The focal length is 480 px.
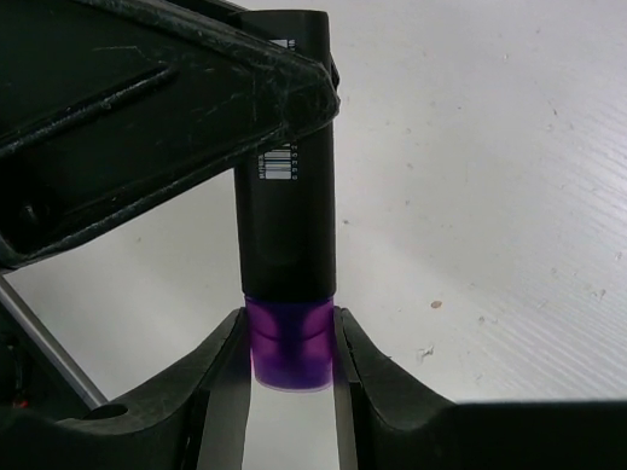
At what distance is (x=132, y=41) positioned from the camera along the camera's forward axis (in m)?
0.095

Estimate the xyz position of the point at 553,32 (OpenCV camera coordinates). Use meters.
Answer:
(0.121, -0.102, 0.244)

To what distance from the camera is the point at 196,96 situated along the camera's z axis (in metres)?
0.101

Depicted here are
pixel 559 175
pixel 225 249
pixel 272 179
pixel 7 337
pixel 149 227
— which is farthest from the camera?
pixel 7 337

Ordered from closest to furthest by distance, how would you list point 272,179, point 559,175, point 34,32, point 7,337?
point 34,32 < point 272,179 < point 559,175 < point 7,337

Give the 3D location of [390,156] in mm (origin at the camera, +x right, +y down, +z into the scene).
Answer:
(44, -44, 274)

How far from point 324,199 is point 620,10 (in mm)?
201

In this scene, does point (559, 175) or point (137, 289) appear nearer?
point (559, 175)

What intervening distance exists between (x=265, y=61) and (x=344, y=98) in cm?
19.6

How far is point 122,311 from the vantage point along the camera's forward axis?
0.351 meters

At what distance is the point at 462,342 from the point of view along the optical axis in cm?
24.9

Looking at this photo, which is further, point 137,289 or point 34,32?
point 137,289

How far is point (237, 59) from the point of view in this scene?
3.92 inches

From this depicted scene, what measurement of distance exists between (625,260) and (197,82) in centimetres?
21.4

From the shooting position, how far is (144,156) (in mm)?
105

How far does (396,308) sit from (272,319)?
144 millimetres

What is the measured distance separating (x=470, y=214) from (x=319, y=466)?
0.557 ft

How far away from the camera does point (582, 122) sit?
234 millimetres

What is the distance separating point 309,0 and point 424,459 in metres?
0.310

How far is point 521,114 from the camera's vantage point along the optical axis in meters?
0.247

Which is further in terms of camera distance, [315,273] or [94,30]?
[315,273]

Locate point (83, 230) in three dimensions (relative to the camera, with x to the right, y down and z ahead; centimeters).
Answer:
(-5.1, -0.1, 10.6)

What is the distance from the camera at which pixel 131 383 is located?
1.120 ft
